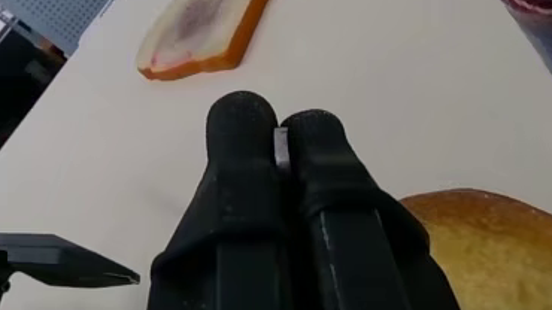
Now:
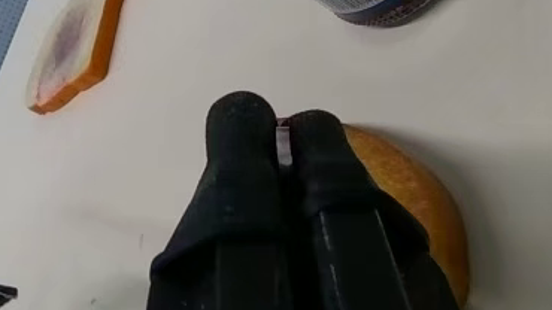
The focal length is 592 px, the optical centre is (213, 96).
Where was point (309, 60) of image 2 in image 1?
[514, 135]
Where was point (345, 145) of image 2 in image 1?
on the gripper
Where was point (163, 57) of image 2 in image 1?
[316, 70]
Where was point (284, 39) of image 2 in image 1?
[483, 103]
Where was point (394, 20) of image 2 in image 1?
out of view
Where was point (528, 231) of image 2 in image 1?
out of view
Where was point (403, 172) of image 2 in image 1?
out of view
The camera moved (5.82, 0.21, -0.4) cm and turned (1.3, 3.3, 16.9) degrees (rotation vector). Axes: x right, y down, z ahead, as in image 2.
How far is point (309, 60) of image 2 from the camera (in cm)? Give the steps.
In image 1: (514, 135)
Lens distortion: small
Without the rotation = (514, 135) rotated by (-1.3, -3.3, -16.9) degrees = (473, 65)
Parallax in x = 473 − 309 = 164 px
Pixels from centre = 473 − 213 = 260 px
Depth = (focal length × move right − pixels from centre × move ahead) / parallax = (592 × 5.82 − 260 × (-0.4)) / 164 = (3445.44 − (-104)) / 164 = 3549.44 / 164 = 21.6 cm
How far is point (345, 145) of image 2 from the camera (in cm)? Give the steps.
In image 1: it moves with the camera, so can't triangulate
Depth ≈ 8.3 cm
